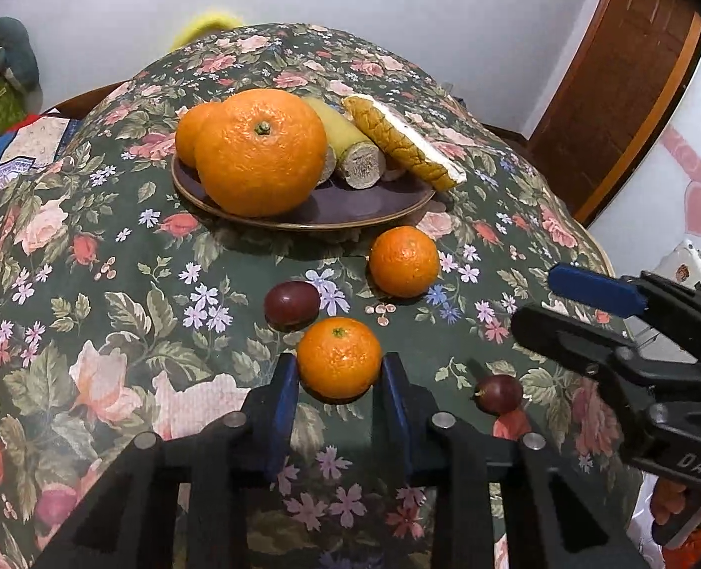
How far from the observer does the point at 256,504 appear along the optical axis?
8.5cm

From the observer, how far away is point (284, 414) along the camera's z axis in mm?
88

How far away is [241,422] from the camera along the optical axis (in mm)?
74

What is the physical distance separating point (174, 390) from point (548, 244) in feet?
1.00

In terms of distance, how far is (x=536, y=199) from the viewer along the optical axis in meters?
0.29

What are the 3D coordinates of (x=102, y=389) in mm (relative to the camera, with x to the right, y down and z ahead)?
(-102, 44, 90)

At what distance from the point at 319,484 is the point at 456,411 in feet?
0.23

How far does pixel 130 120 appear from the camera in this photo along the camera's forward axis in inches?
7.60

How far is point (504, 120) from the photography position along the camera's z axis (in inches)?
70.19

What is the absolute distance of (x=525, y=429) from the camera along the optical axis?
0.12 m

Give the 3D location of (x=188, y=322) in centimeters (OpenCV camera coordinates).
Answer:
(-7.4, 1.8, 12.5)

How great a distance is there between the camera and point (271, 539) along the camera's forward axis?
77 millimetres

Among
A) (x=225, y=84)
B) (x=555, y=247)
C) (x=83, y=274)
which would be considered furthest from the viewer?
(x=225, y=84)

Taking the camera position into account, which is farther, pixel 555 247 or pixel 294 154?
pixel 555 247

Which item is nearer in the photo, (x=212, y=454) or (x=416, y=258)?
(x=212, y=454)

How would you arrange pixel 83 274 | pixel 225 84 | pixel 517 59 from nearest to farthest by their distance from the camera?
pixel 83 274 → pixel 225 84 → pixel 517 59

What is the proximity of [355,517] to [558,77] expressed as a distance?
2.46m

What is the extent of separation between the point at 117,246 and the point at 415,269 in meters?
0.16

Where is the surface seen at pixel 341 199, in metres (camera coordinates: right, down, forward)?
(-0.006, -0.054, 0.192)

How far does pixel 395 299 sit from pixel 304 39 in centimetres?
52.7

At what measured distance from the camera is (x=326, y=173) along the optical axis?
18.9 cm

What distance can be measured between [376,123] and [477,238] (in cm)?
10.4

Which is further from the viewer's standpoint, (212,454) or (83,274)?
(83,274)
